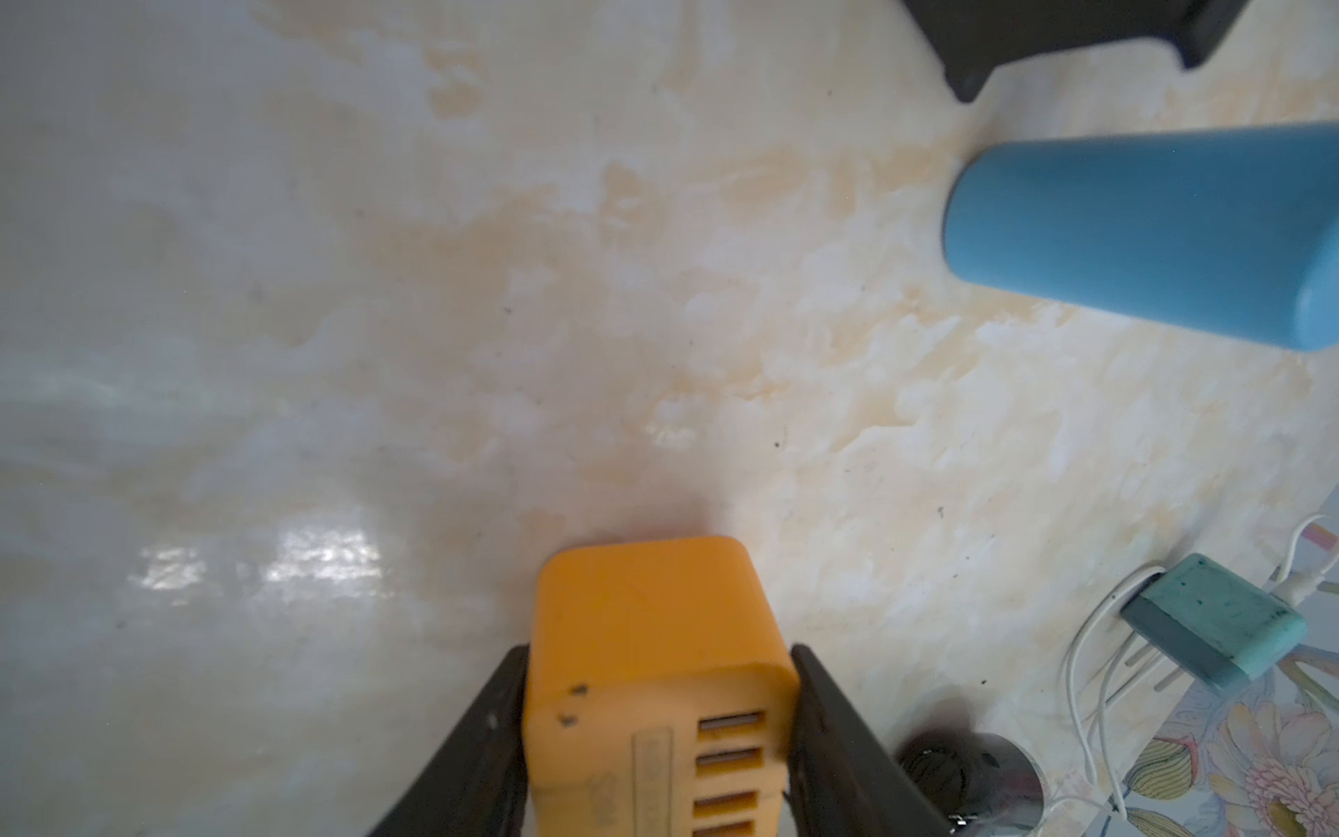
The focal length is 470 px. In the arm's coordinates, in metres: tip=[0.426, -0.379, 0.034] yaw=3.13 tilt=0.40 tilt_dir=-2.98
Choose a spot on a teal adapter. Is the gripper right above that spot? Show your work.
Teal adapter: at (1201, 614)
Going straight down, the gripper lands at: (663, 673)
Gap right in the image ≈ 0.271 m
Gap up in the image ≈ -0.086 m (measured parallel to the ground, though from here the point appears above the landing spot)
Image right, in the arm's axes = (cos(yaw), sin(yaw)) = (cos(3.13), sin(3.13)) = (-1.000, 0.012)
Image up, in the arm's axes = (-sin(yaw), cos(yaw)) = (-0.012, -1.000)
Move = gap right × image right + gap up × image up = 0.271 × (-1.000, 0.012) + (-0.086) × (-0.012, -1.000) = (-0.270, 0.089) m
Target = tip + move = (0.426, -0.379) + (-0.270, 0.089) = (0.156, -0.290) m
Length of the move = √((-0.270)² + 0.089²) = 0.284 m
Lined up (within 0.02 m)? 0.284 ≥ 0.02, so no
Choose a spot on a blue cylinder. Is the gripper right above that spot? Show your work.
Blue cylinder: at (1169, 228)
Going straight down, the gripper lands at: (663, 673)
Gap right in the image ≈ 0.077 m
Gap up in the image ≈ 0.079 m
Image right, in the arm's axes = (cos(yaw), sin(yaw)) = (cos(3.13), sin(3.13)) = (-1.000, 0.012)
Image up, in the arm's axes = (-sin(yaw), cos(yaw)) = (-0.012, -1.000)
Move = gap right × image right + gap up × image up = 0.077 × (-1.000, 0.012) + 0.079 × (-0.012, -1.000) = (-0.078, -0.078) m
Target = tip + move = (0.426, -0.379) + (-0.078, -0.078) = (0.348, -0.457) m
Length of the move = √((-0.078)² + (-0.078)²) = 0.110 m
Lined up (within 0.02 m)? 0.110 ≥ 0.02, so no
